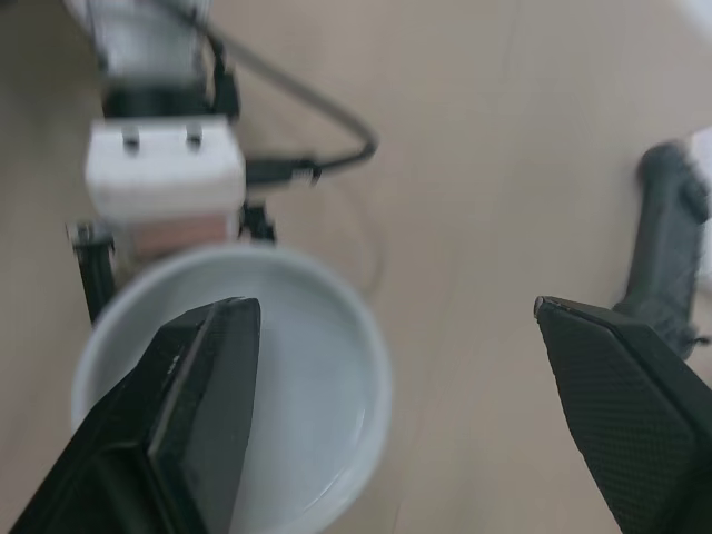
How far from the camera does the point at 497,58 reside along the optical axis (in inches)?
15.14

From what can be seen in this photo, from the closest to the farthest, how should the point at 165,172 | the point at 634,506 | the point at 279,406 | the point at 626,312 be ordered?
1. the point at 634,506
2. the point at 279,406
3. the point at 165,172
4. the point at 626,312

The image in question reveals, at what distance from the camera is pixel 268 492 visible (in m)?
0.09

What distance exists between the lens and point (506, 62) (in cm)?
38.9

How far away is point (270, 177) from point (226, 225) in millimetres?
28

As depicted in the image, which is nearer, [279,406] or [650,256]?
[279,406]

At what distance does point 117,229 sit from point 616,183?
463 mm

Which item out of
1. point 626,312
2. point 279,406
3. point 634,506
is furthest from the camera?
point 626,312

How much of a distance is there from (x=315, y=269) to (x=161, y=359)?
4.6 cm

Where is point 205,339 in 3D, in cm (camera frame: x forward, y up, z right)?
(6.9, -1.2, -2.5)

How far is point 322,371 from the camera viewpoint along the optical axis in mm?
105

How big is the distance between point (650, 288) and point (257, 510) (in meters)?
0.44

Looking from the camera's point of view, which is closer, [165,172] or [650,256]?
[165,172]

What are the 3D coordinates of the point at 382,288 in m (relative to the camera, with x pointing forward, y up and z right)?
(0.304, -0.015, 0.015)

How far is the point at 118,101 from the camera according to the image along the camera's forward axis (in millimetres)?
197

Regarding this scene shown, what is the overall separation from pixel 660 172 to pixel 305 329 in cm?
48.9

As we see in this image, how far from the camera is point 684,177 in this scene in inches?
17.76

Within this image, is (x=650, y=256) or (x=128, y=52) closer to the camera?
(x=128, y=52)

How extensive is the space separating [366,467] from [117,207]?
115 mm

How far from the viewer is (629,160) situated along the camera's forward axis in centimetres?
45.9

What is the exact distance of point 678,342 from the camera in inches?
16.61

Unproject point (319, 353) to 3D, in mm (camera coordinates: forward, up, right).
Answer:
(106, -21, -10)

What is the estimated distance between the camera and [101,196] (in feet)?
0.47
